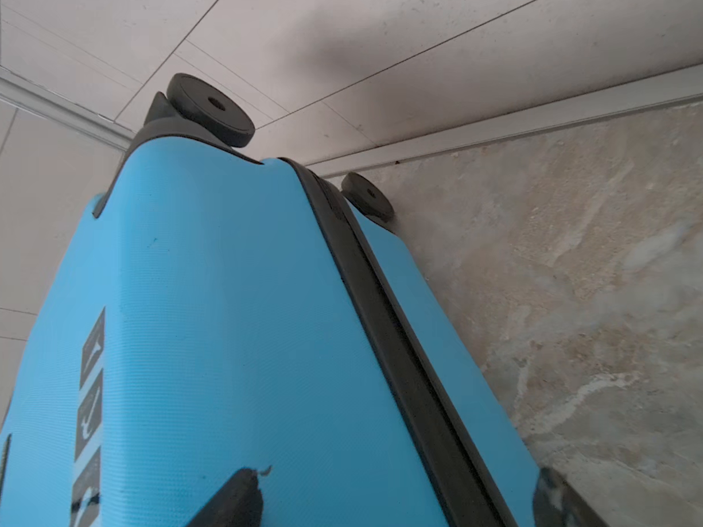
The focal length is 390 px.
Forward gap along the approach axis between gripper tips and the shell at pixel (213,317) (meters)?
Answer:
0.052
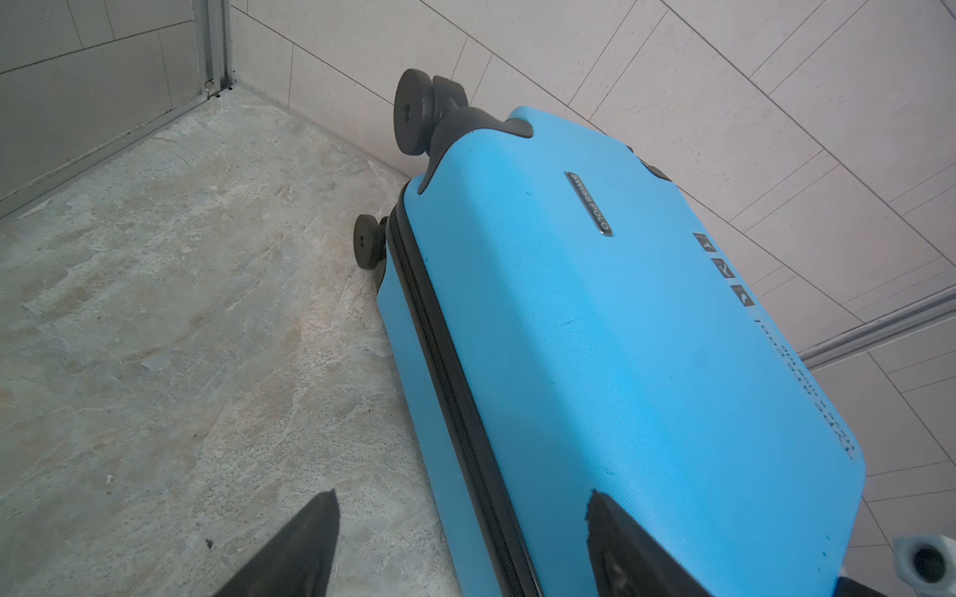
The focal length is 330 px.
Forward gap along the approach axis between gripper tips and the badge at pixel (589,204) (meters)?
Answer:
0.158
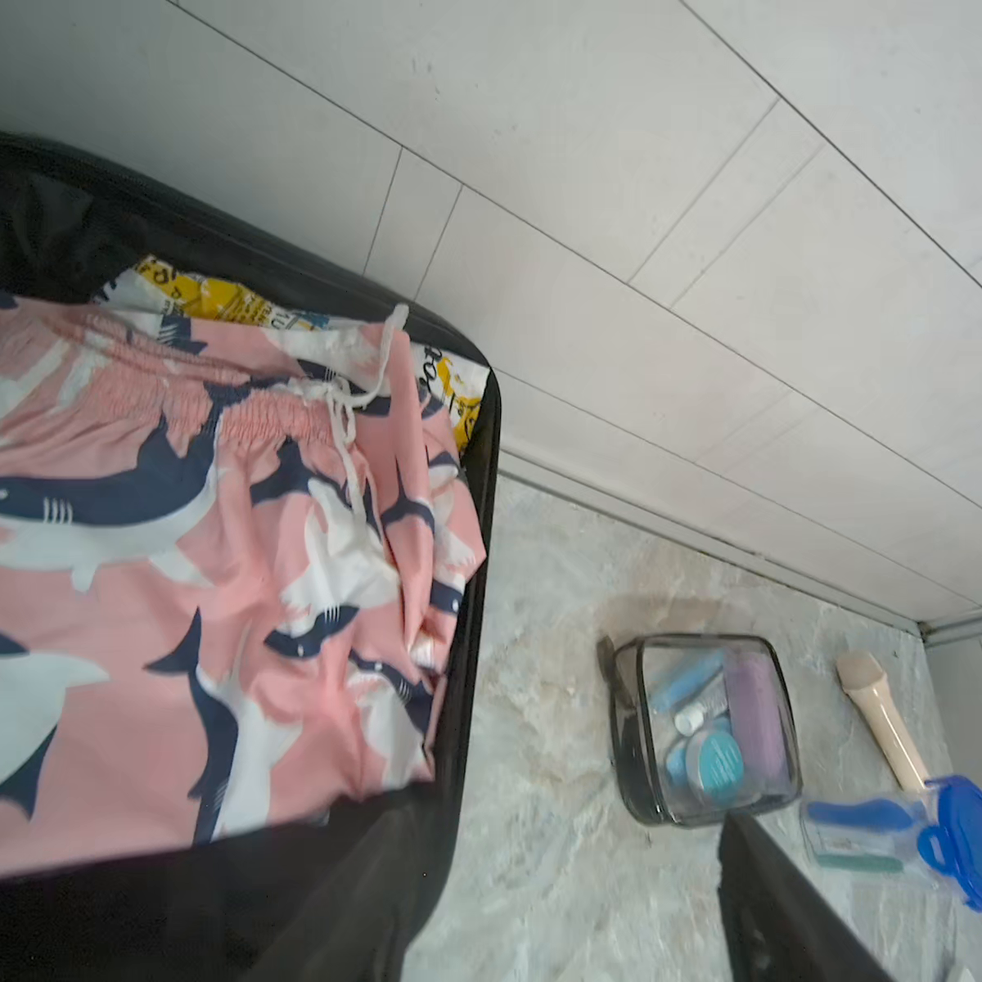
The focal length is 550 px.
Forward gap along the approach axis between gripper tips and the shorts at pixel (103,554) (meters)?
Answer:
0.169
